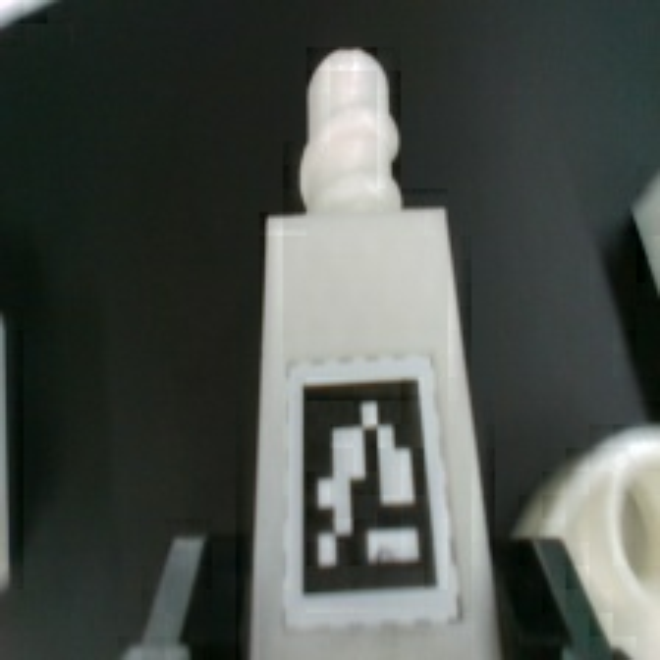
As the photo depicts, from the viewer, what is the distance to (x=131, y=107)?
0.700 feet

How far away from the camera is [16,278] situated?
0.199 metres

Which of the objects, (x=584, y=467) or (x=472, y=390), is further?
(x=472, y=390)

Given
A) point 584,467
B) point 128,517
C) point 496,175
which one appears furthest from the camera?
point 496,175

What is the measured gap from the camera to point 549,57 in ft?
0.699

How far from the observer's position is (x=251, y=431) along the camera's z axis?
0.608 ft

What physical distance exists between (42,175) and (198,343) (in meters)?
0.086

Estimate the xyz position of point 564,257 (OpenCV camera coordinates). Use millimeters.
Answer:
(96, -16, 195)

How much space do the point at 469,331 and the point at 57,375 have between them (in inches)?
6.65

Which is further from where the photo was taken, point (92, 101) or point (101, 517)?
point (92, 101)

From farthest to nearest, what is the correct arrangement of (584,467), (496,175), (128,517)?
(496,175) > (128,517) > (584,467)

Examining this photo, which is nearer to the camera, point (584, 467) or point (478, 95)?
point (584, 467)

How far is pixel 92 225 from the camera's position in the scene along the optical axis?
0.665ft

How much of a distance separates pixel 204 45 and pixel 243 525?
0.414 ft

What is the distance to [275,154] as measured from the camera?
207 millimetres

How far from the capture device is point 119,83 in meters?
0.216

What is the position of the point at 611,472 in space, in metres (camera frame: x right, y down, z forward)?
(0.090, 0.027, 0.152)

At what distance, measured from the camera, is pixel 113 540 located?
0.179 meters

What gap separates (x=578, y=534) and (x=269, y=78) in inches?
6.45

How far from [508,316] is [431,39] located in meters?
0.081

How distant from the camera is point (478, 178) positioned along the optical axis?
203 mm

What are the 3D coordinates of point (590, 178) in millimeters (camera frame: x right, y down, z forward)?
(110, -36, 201)
